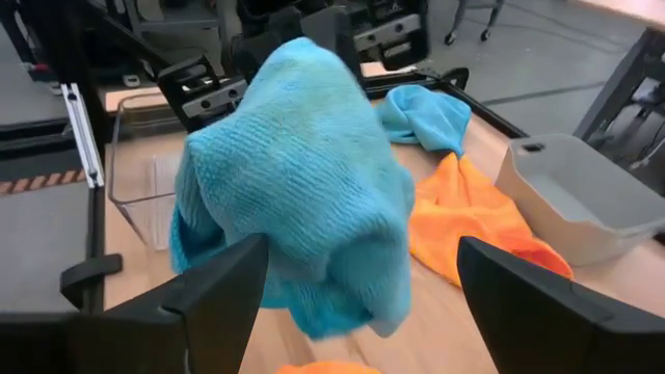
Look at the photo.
1. Compare point (x=555, y=305) with point (x=424, y=154): which one is closer to the camera? Tell me briefly.
Looks like point (x=555, y=305).
2. what is distance of point (x=350, y=294) to the camera
In mm, please. Tell me briefly.
The depth is 133 millimetres.
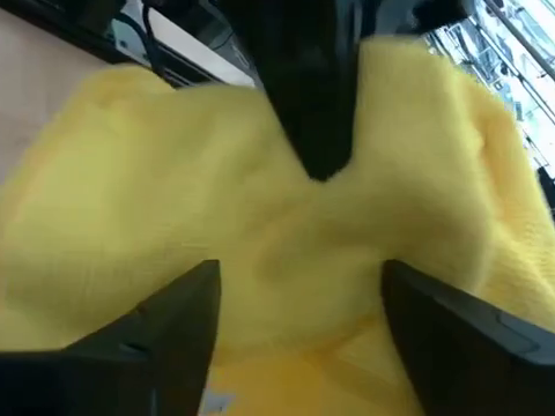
3. Compare point (x=5, y=171) with point (x=459, y=195): which one is closer to the camera? Tell me briefly.
Looks like point (x=459, y=195).
4. what is distance of point (x=554, y=128) to the camera
In mm, please. Tell me briefly.
The depth is 3578 millimetres.
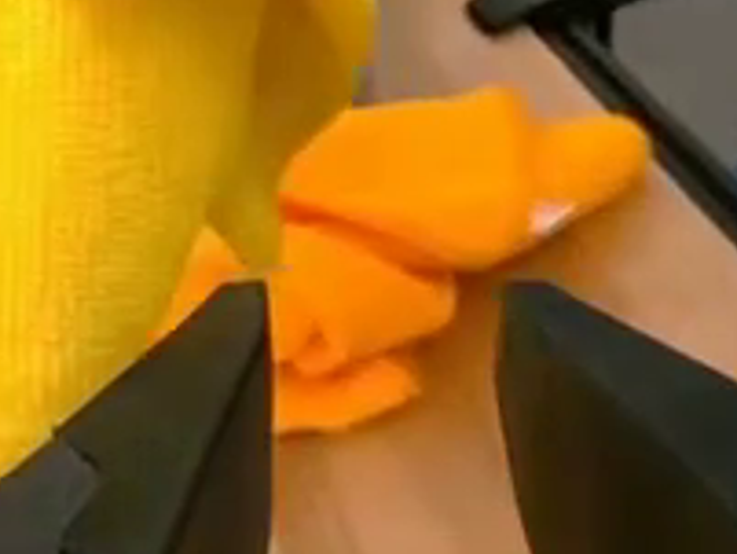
5. Compare point (x=342, y=163) with point (x=225, y=368): which one is closer to the camera? Tell me briefly.
Looks like point (x=225, y=368).
6. what is distance of point (x=317, y=295) to the camera
In mm, please. Tell me briefly.
The depth is 368 millimetres.
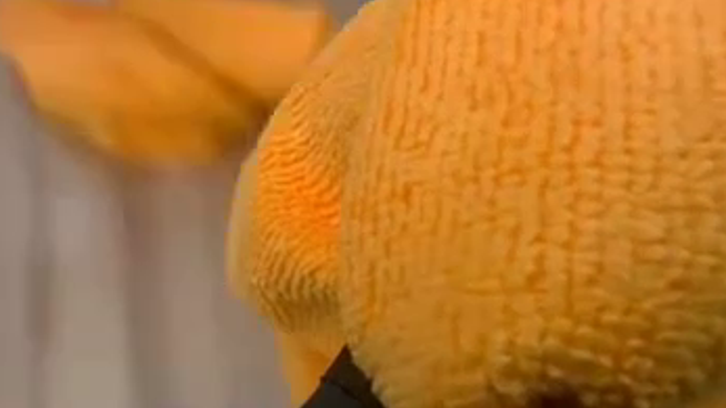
7. what is distance of point (x=400, y=124) to the camera
In mm, please. Tell me briefly.
The depth is 73 millimetres.
